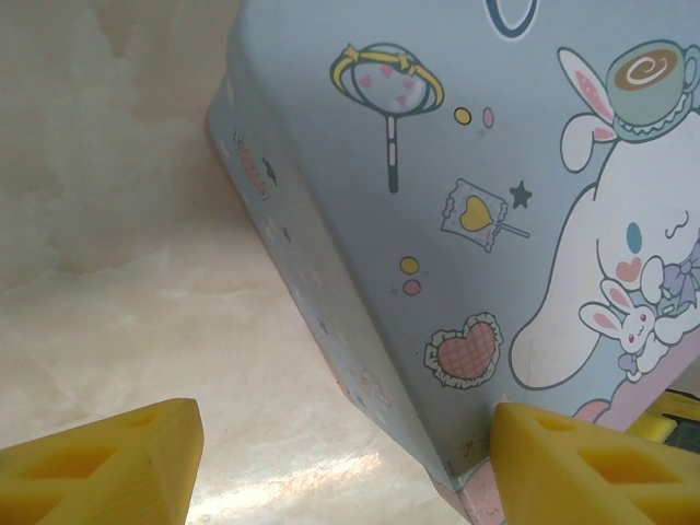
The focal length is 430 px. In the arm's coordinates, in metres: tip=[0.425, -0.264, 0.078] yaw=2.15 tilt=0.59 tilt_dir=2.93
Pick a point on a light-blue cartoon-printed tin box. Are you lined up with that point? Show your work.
Light-blue cartoon-printed tin box: pixel (465, 175)
Going straight down, the gripper lands at: (269, 356)
Gap right in the picture ~ 0.018 m
Gap up in the picture ~ 0.053 m
Picture right, in the arm's axes = (cos(yaw), sin(yaw)) = (cos(2.15), sin(2.15)) = (-0.547, 0.837)
Picture up, in the arm's axes = (-sin(yaw), cos(yaw)) = (-0.837, -0.547)
Move = gap right * picture right + gap up * picture up = 0.018 * (-0.547, 0.837) + 0.053 * (-0.837, -0.547) = (-0.054, -0.014) m
New position = tip + move = (0.425, -0.264) + (-0.054, -0.014) = (0.371, -0.278) m
Length of the move = sqrt((-0.054)**2 + (-0.014)**2) = 0.056 m
Lined up (within 0.02 m)? 0.056 >= 0.02, so no
